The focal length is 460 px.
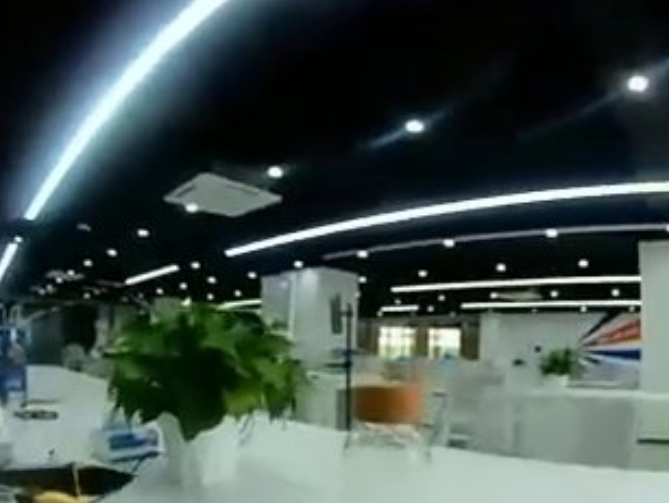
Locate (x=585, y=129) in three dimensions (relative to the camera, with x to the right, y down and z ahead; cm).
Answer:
(180.9, -101.1, 303.2)

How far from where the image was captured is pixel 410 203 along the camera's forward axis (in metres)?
4.548

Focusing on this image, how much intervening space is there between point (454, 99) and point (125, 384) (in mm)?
2942

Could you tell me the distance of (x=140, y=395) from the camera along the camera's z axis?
66.3cm

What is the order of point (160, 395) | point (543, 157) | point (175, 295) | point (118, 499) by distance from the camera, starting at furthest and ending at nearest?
point (175, 295) > point (543, 157) > point (160, 395) > point (118, 499)

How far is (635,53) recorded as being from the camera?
220.6 cm

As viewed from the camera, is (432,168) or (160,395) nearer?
(160,395)

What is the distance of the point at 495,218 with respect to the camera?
464.7cm

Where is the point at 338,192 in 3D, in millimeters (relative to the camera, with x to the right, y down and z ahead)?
(33, -582, 4533)

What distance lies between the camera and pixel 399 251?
5306 mm

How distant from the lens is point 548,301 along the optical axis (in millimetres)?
4665

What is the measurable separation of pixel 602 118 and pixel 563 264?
7.661ft

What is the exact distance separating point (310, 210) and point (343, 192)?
52.4 centimetres

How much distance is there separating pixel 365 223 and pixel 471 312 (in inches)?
60.29

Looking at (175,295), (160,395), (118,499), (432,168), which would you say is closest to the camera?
(118,499)

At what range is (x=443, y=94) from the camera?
3.017m

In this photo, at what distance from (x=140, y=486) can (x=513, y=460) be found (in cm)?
81.6

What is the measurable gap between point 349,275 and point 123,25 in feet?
12.610

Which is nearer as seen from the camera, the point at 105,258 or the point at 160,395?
the point at 160,395

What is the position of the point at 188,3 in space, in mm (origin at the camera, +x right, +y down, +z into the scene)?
(-774, -1276, 2004)

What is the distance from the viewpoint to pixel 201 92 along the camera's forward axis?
3.149 meters

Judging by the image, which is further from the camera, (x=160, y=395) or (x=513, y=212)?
(x=513, y=212)

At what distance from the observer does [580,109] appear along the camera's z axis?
9.321 feet
